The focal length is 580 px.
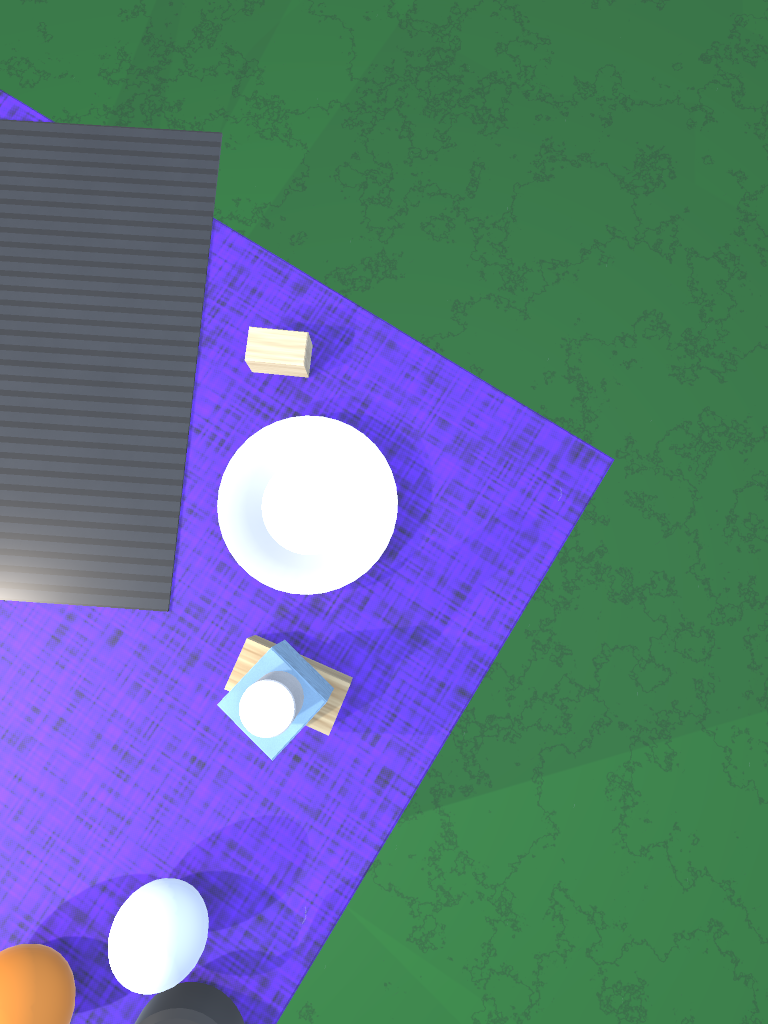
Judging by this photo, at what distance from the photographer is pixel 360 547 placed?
46.6cm

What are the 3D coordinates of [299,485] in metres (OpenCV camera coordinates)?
(-0.070, -0.022, 0.481)

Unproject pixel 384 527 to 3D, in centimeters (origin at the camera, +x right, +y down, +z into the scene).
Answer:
(0.0, 1.2, 46.2)

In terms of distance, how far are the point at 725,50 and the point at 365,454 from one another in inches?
68.80

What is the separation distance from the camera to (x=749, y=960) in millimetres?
1216

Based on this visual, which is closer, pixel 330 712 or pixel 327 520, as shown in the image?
pixel 330 712

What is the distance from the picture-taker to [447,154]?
4.733 ft

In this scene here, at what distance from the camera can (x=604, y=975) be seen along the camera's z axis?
1.214 metres

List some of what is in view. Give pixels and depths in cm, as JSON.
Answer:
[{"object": "ball", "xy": [158, 936], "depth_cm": 38.5}, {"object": "plate", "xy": [307, 505], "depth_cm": 47.9}]

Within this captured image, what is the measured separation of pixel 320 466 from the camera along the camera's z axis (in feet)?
1.583

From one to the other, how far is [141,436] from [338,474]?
17.0cm

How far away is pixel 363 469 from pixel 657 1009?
4.669 ft

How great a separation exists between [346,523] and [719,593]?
1160 millimetres

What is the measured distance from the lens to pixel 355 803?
0.454 metres

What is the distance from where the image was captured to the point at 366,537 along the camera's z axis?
467mm

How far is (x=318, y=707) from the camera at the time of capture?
0.384 metres

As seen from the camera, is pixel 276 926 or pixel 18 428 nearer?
pixel 276 926
